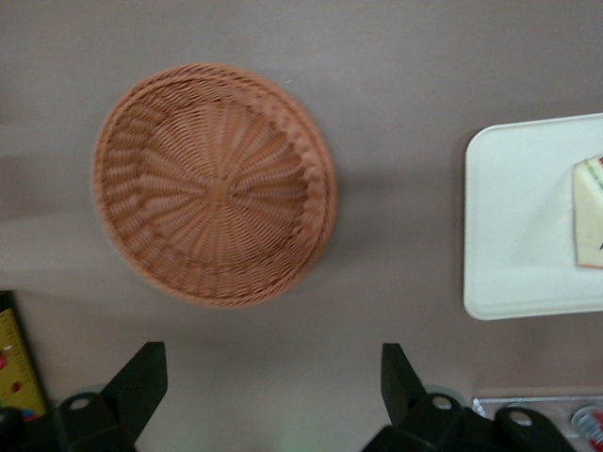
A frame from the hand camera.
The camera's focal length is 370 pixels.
### How far away does the spot at pixel (242, 168) sit from the point where this was shot, in cm? Digits only.
46.0

### Estimate the distance from the camera to the spot at pixel (376, 107). [cm] Digits only.
44.3

### Could you estimate how far the spot at pixel (544, 344) is from the camera, in cm? Digits only.
53.3

